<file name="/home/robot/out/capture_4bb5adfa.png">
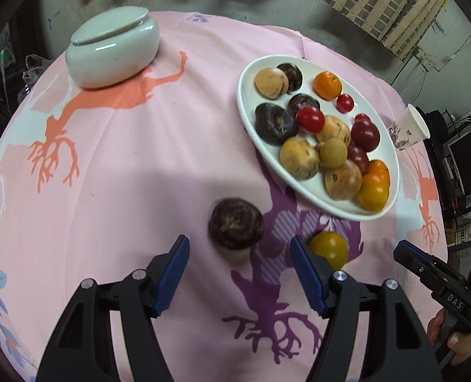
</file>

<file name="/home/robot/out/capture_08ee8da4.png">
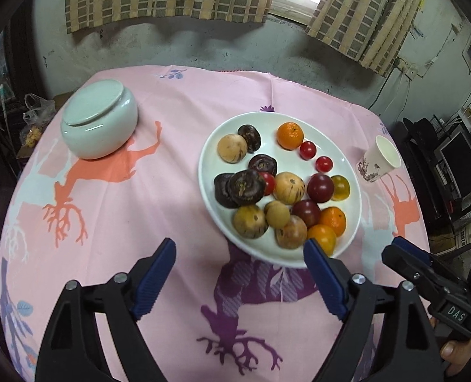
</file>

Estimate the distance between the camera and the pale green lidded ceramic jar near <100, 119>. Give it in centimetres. roughly 19.8 centimetres
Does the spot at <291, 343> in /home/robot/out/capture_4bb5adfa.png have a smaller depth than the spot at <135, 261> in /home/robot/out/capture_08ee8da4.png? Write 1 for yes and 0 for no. 1
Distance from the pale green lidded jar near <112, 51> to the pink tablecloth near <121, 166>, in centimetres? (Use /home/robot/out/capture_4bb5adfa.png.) roughly 13.9 centimetres
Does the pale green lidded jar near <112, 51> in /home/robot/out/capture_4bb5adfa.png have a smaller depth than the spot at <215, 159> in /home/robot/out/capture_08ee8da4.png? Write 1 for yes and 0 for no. 1
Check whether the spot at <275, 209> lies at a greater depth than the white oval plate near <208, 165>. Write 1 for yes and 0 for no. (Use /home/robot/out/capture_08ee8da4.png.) 0
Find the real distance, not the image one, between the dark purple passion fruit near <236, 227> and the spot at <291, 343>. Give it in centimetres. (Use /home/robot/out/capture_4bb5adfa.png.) roughly 12.6 centimetres
